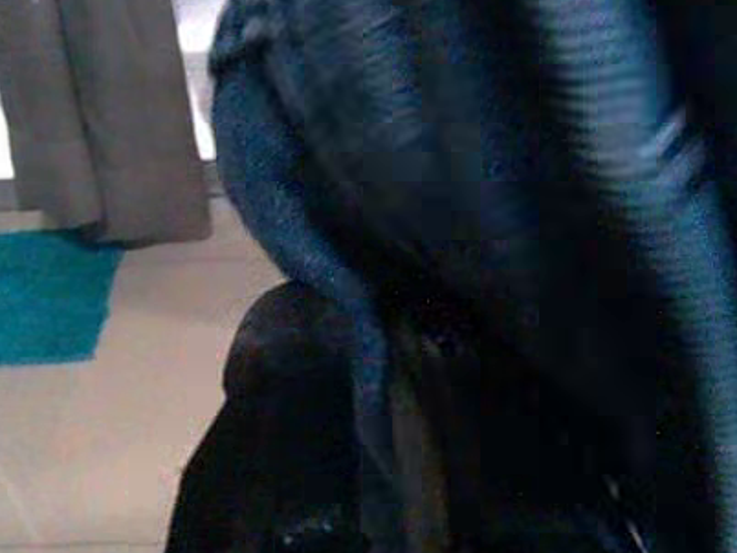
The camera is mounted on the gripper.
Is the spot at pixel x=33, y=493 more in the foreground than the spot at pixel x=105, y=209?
Yes.

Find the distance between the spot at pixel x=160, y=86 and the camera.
Around 39.6 in.

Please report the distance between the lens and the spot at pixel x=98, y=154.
Around 40.6 in.

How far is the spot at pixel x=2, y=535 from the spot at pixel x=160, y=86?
Around 24.4 in.

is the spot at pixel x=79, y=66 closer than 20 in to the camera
No.

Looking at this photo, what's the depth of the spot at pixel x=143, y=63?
Around 38.6 in.

